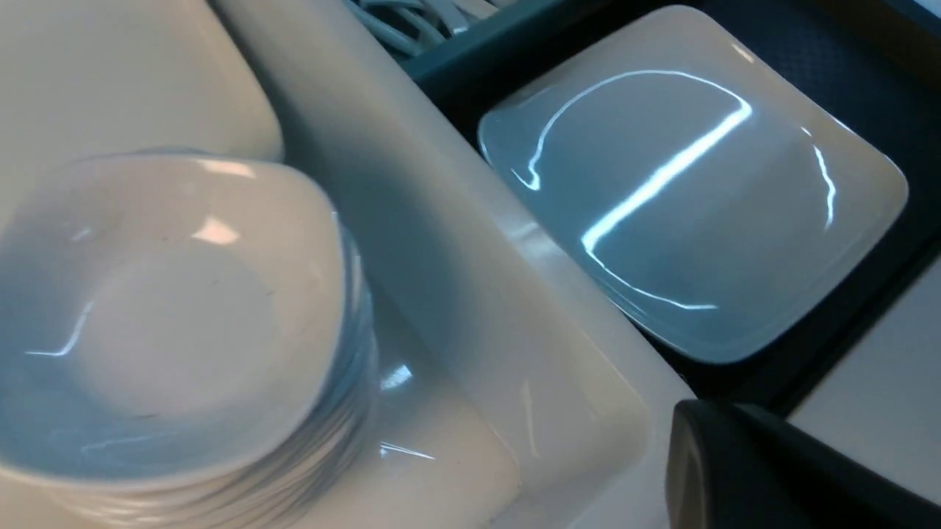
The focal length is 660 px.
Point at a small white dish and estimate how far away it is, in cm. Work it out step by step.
Location: (710, 193)
Opposite edges: (576, 55), (820, 300)
Apparent size = √((820 - 576)² + (300 - 55)²) = 346 px
Physical size ≈ 24.0 cm
Distance from the camera = focal length × physical size / apparent size = 660 × 24.0 / 346 = 45.8 cm
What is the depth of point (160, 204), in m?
0.26
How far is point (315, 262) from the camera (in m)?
0.25
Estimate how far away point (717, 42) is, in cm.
51.2
